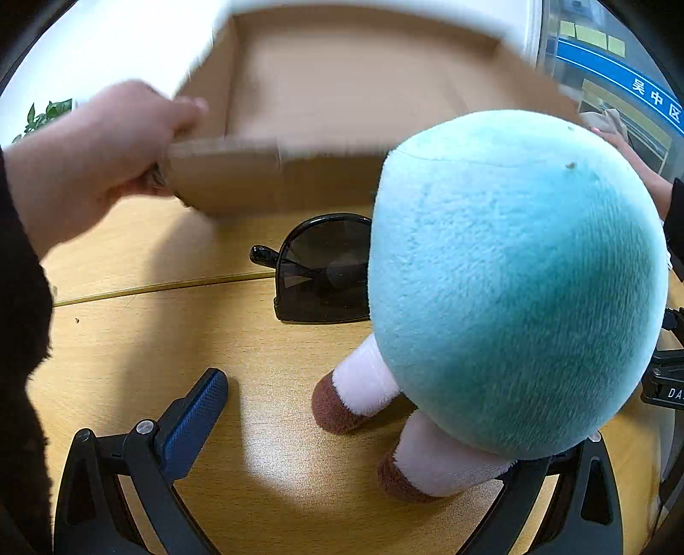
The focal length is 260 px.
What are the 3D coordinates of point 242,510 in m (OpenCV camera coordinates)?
(-0.041, 0.092, 0.077)

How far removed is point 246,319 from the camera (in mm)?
134

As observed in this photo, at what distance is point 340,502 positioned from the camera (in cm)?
8.2

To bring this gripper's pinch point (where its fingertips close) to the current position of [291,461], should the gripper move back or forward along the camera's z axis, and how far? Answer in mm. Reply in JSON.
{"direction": "back", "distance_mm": 37}

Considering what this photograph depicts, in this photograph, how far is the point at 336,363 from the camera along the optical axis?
0.394ft

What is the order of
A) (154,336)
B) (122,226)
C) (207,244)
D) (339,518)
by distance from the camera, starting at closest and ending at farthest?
(339,518) < (154,336) < (207,244) < (122,226)

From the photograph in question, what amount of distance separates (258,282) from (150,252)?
106 millimetres

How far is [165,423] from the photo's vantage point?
0.215 ft

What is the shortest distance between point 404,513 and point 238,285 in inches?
5.78

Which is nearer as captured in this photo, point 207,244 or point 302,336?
point 302,336

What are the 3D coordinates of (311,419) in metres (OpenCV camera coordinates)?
(-0.012, 0.054, 0.105)

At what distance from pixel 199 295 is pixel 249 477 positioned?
0.11m

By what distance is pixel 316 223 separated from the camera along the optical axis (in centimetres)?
11.4

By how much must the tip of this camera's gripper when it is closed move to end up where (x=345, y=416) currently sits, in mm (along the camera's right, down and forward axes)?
(3, 8, -45)

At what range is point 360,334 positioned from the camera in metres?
0.13

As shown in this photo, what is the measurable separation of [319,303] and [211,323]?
6.2 centimetres

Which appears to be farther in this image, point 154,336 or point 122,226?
point 122,226

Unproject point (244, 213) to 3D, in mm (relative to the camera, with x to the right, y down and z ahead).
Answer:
(-68, -59, 174)

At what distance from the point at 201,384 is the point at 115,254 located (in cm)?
17.7

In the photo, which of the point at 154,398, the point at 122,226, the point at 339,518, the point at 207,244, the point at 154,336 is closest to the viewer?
the point at 339,518

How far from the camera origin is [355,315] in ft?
0.43

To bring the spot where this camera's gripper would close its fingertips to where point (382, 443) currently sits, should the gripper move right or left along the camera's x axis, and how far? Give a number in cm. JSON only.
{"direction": "right", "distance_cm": 1.9}

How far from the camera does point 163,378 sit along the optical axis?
0.365 feet

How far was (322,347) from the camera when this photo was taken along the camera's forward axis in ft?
0.41

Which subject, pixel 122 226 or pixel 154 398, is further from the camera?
pixel 122 226

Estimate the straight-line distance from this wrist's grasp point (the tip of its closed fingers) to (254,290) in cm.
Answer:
6.2

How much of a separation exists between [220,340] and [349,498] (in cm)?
9.9
